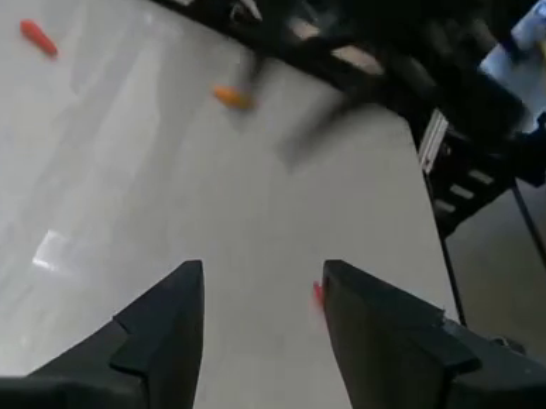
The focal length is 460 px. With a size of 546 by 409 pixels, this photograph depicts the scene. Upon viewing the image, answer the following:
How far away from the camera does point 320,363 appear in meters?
0.396

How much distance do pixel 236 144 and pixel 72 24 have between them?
242 mm

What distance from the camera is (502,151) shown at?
832mm

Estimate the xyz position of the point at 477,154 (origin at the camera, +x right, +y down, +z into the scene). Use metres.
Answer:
(0.342, -0.084, 0.814)

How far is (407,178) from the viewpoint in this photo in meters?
0.655

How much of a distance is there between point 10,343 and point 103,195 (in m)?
0.150

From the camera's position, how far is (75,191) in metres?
0.380

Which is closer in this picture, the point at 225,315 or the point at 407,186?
the point at 225,315

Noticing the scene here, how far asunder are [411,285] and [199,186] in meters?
0.255

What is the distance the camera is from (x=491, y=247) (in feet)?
7.816

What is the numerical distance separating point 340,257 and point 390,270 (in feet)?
0.208

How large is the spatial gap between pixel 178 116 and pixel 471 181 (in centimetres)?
56.9

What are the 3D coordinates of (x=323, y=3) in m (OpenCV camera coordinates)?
(0.023, -0.096, 0.222)

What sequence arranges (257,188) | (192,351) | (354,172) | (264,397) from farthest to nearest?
(354,172) > (257,188) > (264,397) > (192,351)

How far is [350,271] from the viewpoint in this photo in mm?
102

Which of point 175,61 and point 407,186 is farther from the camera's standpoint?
point 407,186

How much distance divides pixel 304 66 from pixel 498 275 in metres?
1.910

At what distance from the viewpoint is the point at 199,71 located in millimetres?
583

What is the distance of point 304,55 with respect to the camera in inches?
27.85

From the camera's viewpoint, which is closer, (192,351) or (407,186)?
(192,351)

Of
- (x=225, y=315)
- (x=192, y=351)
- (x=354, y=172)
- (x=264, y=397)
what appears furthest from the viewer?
(x=354, y=172)

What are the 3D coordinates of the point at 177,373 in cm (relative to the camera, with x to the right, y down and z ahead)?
(-1.6, 2.7, 7.3)

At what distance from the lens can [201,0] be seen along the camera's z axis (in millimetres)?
647
